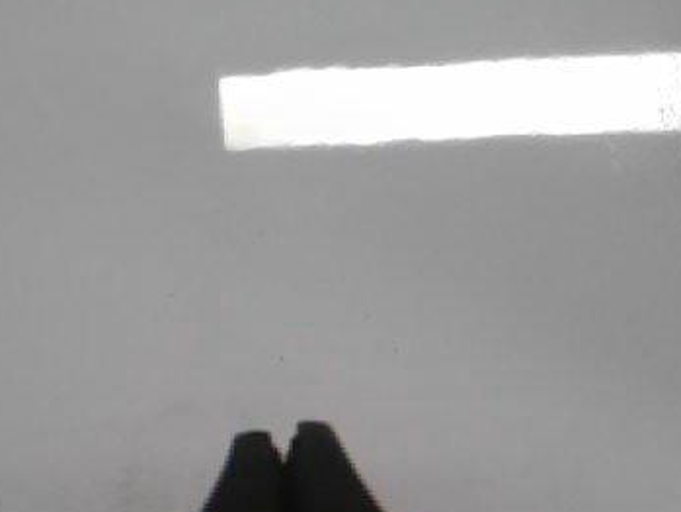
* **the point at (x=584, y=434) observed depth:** 10 inches.
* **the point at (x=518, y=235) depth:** 11 inches.
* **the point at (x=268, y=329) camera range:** 11 inches.
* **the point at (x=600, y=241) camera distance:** 11 inches.
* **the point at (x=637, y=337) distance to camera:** 10 inches.
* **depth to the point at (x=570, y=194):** 11 inches.
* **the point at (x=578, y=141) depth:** 11 inches.
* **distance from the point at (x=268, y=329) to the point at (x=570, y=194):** 4 inches.
